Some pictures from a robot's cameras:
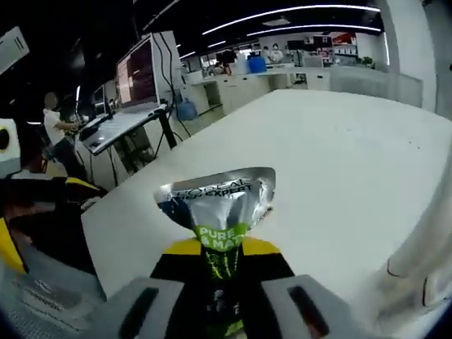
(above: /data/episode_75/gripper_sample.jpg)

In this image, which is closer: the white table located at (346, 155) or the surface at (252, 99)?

the white table located at (346, 155)

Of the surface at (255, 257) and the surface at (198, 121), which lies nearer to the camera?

the surface at (255, 257)

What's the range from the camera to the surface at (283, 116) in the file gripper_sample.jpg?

0.56 meters

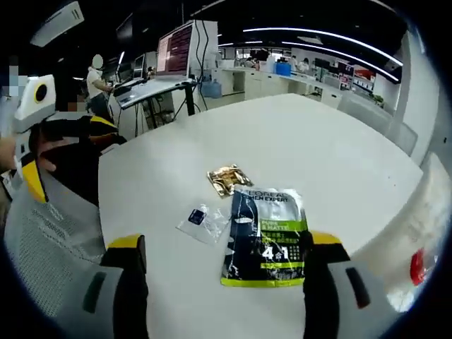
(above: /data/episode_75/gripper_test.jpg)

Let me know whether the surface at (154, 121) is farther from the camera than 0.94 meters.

yes

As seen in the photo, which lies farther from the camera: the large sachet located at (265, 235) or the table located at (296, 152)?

the table

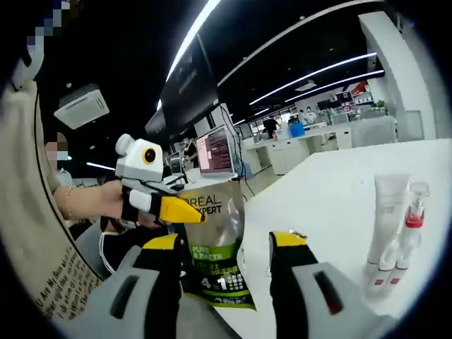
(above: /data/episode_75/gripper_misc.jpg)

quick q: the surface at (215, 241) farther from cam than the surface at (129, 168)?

no

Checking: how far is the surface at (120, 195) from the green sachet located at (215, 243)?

0.17 meters

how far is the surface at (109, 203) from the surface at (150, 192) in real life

0.11 meters

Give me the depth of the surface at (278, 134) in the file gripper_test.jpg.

0.40 meters

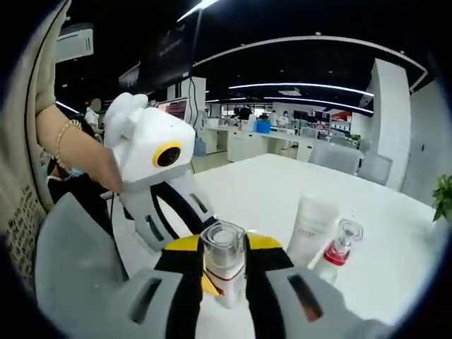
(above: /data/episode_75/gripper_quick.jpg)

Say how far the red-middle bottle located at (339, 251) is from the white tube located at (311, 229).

0.05 meters

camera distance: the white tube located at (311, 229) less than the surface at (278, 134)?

yes

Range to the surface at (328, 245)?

0.14 meters

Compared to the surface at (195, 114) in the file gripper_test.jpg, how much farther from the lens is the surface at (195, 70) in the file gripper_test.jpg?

2.75 meters

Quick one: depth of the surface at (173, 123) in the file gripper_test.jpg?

0.48 meters

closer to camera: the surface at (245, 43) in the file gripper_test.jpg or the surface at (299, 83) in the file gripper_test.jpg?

the surface at (299, 83) in the file gripper_test.jpg

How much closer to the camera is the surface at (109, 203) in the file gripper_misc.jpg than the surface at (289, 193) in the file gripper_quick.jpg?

0.36 meters

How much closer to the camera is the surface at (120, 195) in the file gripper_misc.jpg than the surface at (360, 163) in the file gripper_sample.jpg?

0.08 meters

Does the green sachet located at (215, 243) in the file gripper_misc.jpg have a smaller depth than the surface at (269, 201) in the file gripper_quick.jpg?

yes

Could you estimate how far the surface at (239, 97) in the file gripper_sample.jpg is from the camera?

2.65 meters

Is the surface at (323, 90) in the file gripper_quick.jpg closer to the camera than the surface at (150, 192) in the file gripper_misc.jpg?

no

